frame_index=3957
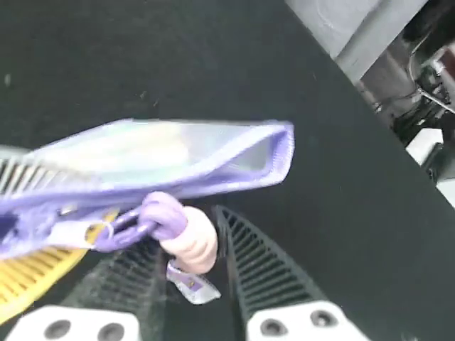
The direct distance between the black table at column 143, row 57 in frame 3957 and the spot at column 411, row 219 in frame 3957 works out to 36.6 cm.
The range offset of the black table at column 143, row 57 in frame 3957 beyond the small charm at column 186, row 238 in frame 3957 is 23.6 cm.
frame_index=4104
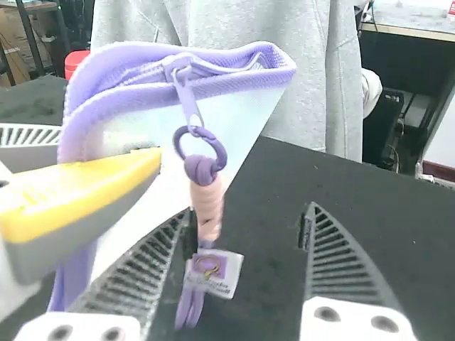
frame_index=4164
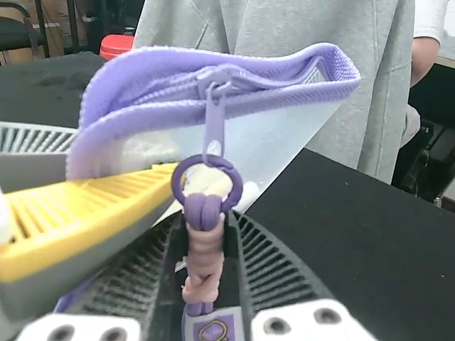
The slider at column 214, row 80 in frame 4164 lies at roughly 12.1 cm from the camera.
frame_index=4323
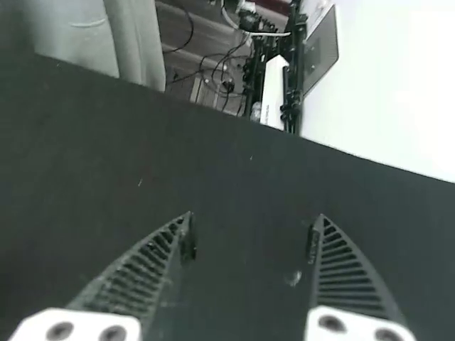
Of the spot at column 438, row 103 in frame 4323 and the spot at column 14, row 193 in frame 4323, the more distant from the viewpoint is the spot at column 438, row 103 in frame 4323.
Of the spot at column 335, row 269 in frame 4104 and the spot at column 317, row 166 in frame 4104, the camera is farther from the spot at column 317, row 166 in frame 4104.
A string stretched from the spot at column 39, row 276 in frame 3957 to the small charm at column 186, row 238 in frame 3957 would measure 7.0 cm.
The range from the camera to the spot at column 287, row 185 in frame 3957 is 35.9 cm.
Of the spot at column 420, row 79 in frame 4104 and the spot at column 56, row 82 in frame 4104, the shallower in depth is the spot at column 56, row 82 in frame 4104.
